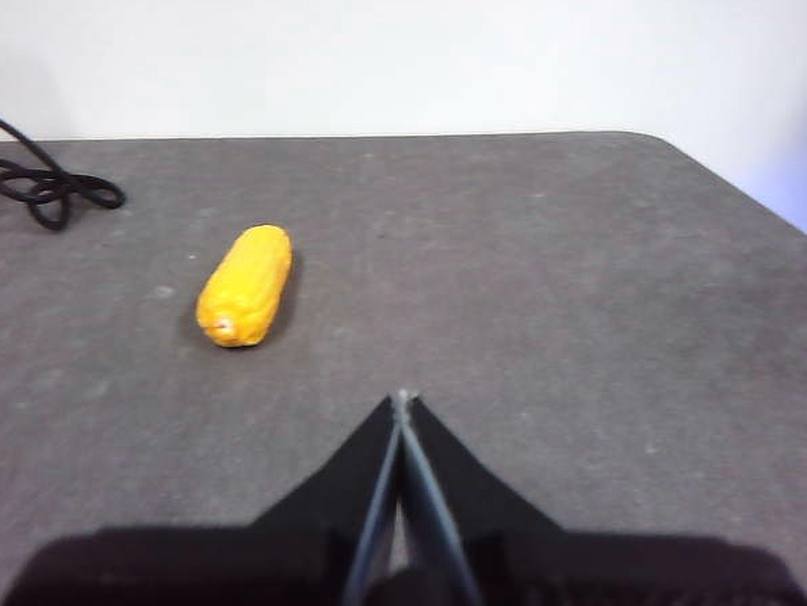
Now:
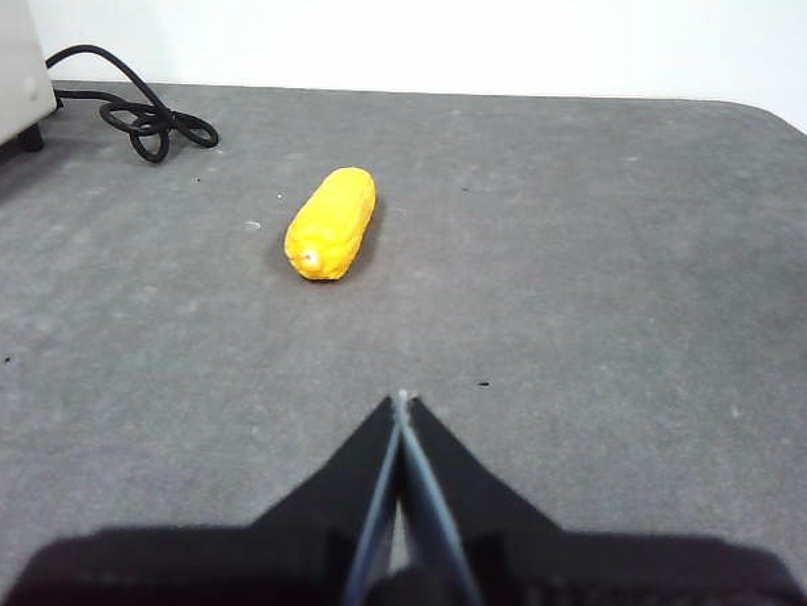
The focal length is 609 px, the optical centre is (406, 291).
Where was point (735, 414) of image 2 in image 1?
[650, 450]
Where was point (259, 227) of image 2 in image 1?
[171, 292]
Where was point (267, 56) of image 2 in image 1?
[173, 108]
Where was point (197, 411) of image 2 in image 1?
[110, 508]
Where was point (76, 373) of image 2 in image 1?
out of view
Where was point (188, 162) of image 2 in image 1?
[92, 225]
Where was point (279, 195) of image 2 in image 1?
[192, 256]
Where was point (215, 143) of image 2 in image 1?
[121, 203]
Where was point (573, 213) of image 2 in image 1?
[487, 255]
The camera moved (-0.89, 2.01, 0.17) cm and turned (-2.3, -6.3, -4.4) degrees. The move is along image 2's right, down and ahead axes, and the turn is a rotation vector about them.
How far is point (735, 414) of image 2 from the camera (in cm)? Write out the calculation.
Match in image 1: (650, 450)
Lens distortion: small
With the camera's turn undone = (650, 450) rotated by (2.3, 6.3, 4.4) degrees = (716, 453)
Parallax in y = 453 - 414 = 39 px
Pixels from centre = 453 - 291 = 162 px
Depth = (focal length * move down - pixels from centre * move ahead) / parallax = (609 * 2.01 - 162 * 0.17) / 39 = (1224.09 - 27.54) / 39 = 1196.55 / 39 = 30.7 cm
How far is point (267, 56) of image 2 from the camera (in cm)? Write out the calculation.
Match in image 1: (173, 108)
Lens distortion: small
With the camera's turn undone = (173, 108) rotated by (2.3, 6.3, 4.4) degrees = (259, 73)
Parallax in y = 73 - 56 = 17 px
Pixels from centre = 73 - 291 = -218 px
Depth = (focal length * move down - pixels from centre * move ahead) / parallax = (609 * 2.01 - (-218) * 0.17) / 17 = (1224.09 - (-37.06)) / 17 = 1261.15 / 17 = 74.2 cm
